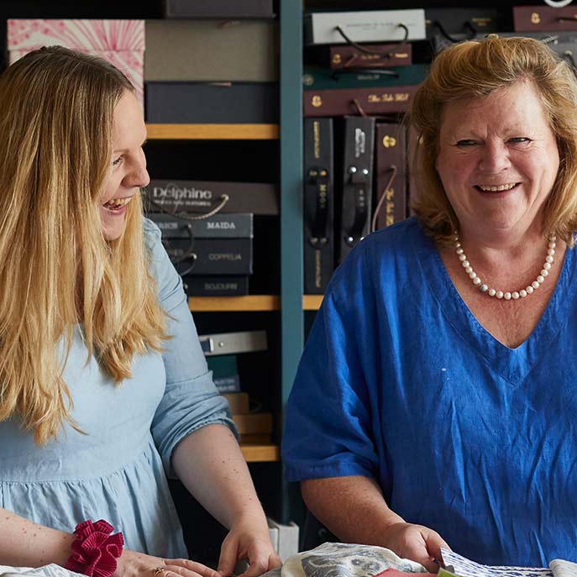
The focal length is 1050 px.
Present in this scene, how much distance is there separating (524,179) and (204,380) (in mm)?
614

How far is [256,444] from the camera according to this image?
2.38 meters

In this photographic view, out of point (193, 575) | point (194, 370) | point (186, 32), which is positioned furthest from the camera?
point (186, 32)

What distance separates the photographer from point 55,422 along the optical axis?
1462 mm

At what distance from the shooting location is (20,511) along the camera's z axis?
1483 millimetres

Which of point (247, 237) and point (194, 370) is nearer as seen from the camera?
point (194, 370)

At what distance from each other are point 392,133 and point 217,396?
2.97ft

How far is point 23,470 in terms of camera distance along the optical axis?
150 cm

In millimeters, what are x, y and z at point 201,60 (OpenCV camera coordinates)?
(-194, -509, 2355)

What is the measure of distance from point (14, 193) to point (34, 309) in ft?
0.57

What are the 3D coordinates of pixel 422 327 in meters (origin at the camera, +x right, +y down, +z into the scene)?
(0.19, 0.06, 1.52)

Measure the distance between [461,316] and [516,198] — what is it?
0.19 m

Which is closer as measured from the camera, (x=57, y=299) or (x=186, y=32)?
(x=57, y=299)

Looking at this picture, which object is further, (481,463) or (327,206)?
(327,206)

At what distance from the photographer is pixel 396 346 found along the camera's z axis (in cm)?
152

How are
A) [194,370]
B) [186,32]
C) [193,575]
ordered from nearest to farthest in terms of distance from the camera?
[193,575], [194,370], [186,32]

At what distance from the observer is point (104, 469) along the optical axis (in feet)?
5.08

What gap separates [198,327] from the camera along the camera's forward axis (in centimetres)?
274

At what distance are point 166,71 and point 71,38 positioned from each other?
217mm

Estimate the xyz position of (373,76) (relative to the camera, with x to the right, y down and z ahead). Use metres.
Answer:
(0.20, -0.49, 2.42)

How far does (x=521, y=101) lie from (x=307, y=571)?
774 millimetres

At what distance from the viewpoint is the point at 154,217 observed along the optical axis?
235 centimetres

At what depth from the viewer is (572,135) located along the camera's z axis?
1581 millimetres
